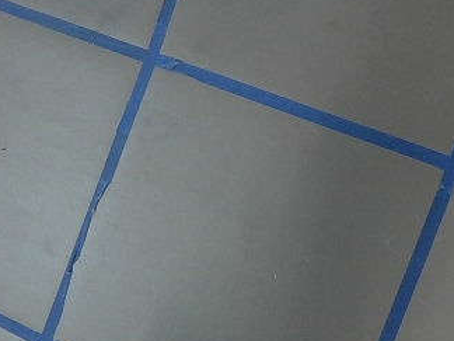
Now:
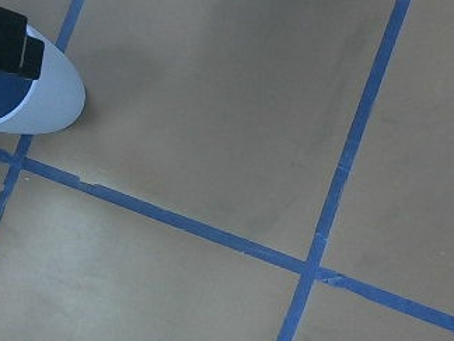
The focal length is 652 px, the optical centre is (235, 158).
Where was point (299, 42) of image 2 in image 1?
out of view
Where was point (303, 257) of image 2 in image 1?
[145, 45]
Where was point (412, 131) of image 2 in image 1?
out of view
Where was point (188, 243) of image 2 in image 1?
[46, 37]
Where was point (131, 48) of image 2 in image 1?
out of view
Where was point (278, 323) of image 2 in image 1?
[122, 107]
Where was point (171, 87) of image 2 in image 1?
out of view
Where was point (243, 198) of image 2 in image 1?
out of view
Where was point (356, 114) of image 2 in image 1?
out of view
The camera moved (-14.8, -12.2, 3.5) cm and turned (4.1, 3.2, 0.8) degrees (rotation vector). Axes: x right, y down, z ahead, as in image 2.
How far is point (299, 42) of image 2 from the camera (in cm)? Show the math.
Same point in image 1: out of view, so can't triangulate
Depth by eye: about 48.8 cm
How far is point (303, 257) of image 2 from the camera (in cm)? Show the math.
Same point in image 1: (145, 45)
Lens distortion: small
Without the rotation = (145, 45) rotated by (-4.1, -3.2, -0.8) degrees = (107, 93)
Shift in x = 107 - 303 = -196 px
Pixels from centre = 107 - 235 = -128 px
Depth = (focal length * move right - pixels from centre * move ahead) / shift = (652 * (-14.8) - (-128) * 3.5) / (-196) = (-9649.6 - (-448)) / (-196) = -9201.6 / (-196) = 46.9 cm
